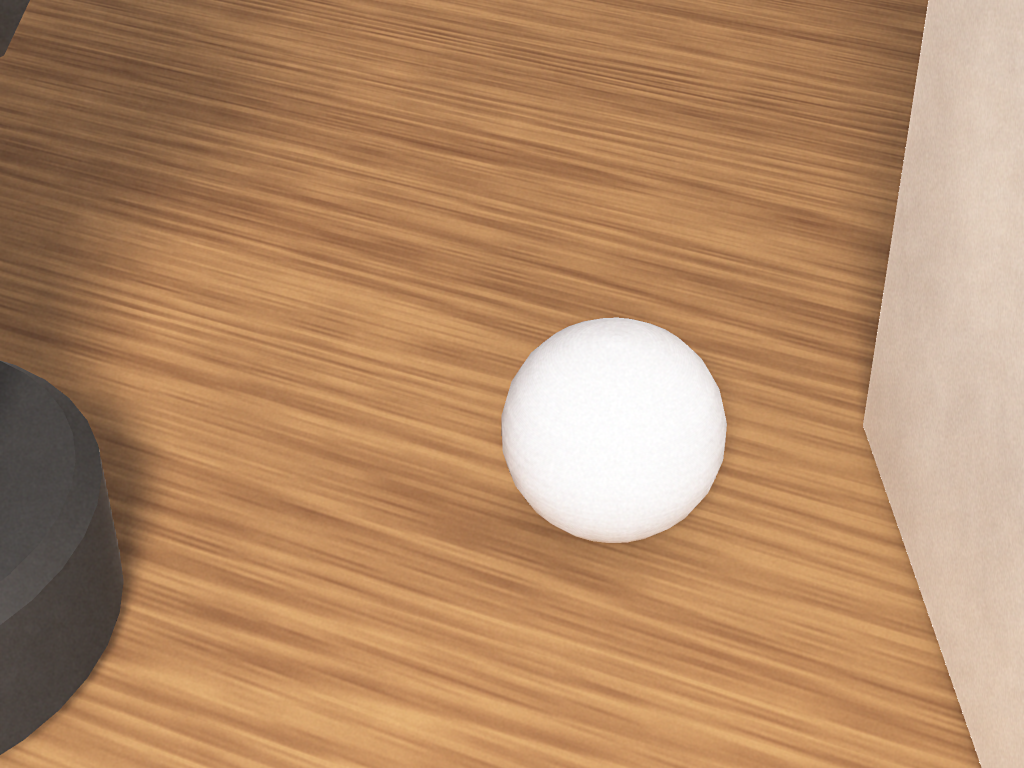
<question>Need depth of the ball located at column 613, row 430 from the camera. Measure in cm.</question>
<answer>31.1cm</answer>
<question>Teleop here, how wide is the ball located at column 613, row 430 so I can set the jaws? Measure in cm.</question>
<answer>4.2cm</answer>
